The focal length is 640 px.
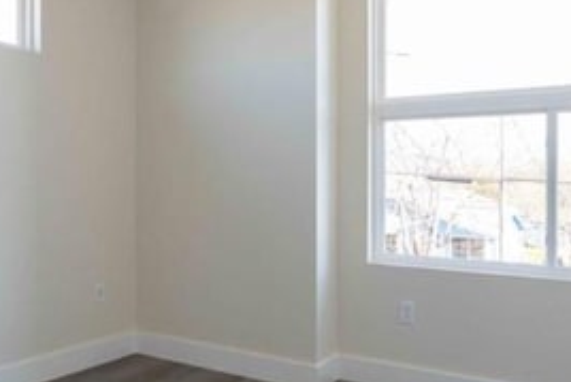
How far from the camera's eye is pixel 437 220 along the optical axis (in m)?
3.84

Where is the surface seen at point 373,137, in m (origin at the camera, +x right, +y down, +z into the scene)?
(0.49, -0.32, 3.94)

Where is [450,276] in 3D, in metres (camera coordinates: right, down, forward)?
(0.85, 0.46, 3.71)

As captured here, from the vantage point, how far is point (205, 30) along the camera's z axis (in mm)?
4029

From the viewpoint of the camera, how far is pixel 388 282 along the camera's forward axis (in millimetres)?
3866

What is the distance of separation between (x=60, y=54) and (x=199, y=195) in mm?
1241

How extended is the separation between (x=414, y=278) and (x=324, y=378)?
2.50ft

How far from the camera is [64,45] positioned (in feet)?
12.2

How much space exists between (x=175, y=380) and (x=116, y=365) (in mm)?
480

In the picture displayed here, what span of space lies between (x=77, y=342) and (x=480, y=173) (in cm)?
254

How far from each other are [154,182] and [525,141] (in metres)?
2.20

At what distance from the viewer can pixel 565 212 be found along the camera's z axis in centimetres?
354

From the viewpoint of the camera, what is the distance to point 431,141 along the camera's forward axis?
12.6 ft

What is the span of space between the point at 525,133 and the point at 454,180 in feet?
1.39

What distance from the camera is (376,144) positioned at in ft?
13.0

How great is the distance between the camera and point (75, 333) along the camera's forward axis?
381cm

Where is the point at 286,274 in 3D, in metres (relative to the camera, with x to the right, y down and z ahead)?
(-0.02, 0.48, 3.81)

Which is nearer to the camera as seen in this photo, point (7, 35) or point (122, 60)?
point (7, 35)

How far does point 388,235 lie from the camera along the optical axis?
3.95 meters
